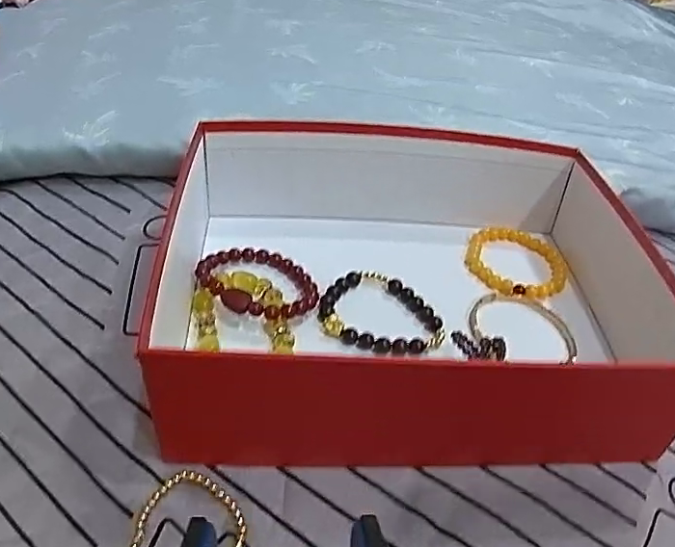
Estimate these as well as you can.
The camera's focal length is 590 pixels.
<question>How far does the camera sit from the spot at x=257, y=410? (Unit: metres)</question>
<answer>0.199m</answer>
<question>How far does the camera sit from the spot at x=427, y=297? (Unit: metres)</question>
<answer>0.315m</answer>
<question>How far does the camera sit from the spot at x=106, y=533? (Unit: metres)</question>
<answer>0.191m</answer>
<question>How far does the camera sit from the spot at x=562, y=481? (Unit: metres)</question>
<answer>0.230m</answer>
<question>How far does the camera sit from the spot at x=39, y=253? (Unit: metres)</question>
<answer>0.318m</answer>
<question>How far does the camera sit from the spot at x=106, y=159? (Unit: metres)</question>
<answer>0.366m</answer>
